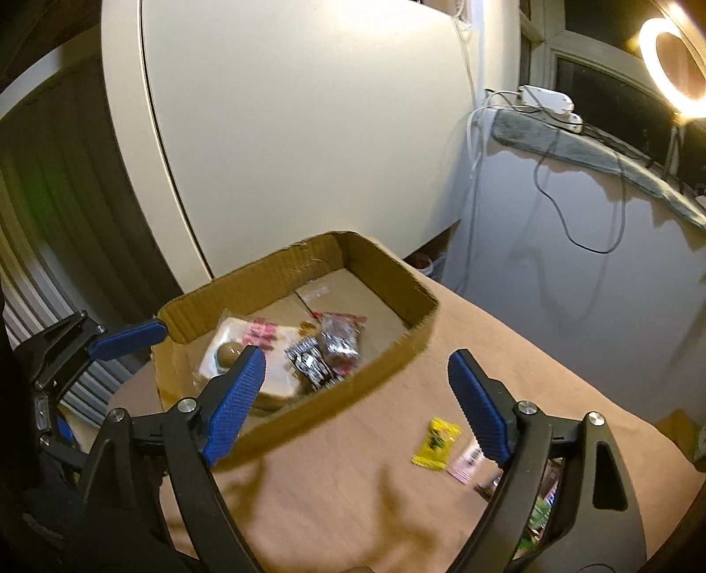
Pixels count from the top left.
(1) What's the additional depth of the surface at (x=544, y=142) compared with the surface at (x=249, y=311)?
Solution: About 10.9 cm.
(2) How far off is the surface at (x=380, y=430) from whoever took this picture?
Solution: About 21.0 cm.
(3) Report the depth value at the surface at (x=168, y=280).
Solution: About 36.0 cm.
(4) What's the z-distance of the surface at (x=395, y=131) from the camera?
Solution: About 38.1 cm.
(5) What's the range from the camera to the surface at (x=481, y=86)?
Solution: About 45.3 cm.
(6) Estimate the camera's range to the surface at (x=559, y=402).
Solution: About 20.1 cm.
